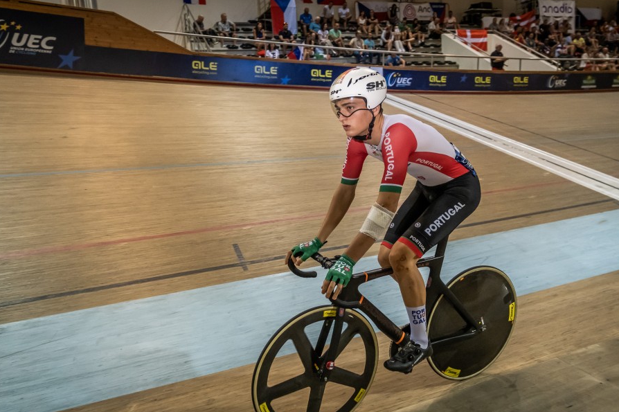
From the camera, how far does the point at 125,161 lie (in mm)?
4860

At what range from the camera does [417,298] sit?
72.6 inches

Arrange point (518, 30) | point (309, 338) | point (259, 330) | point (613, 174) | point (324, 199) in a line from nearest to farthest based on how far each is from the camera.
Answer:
point (309, 338), point (259, 330), point (324, 199), point (613, 174), point (518, 30)

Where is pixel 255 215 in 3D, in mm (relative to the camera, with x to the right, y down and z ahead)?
(-468, 77, 3965)

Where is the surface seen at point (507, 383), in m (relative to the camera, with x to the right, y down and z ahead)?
(0.91, 0.81, 2.12)

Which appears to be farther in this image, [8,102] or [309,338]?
[8,102]

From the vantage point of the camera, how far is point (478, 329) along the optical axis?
84.5 inches

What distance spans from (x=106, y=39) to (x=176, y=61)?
1.34m

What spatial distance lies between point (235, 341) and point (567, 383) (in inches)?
62.1

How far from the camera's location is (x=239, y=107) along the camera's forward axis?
768cm

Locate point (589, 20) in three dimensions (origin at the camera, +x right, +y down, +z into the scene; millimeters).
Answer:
(12919, -8562, 21104)

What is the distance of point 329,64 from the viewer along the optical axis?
1068 cm

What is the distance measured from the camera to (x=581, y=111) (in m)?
10.2

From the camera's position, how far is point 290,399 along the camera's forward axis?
1977 mm

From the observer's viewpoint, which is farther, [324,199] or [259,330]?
[324,199]

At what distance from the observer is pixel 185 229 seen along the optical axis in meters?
3.61

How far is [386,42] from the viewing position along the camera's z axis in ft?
44.6

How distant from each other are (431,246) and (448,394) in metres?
0.71

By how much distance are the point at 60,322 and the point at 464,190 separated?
216 cm

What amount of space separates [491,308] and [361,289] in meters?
0.94

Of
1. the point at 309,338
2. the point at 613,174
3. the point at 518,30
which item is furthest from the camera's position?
the point at 518,30

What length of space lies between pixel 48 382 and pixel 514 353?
2.22 meters
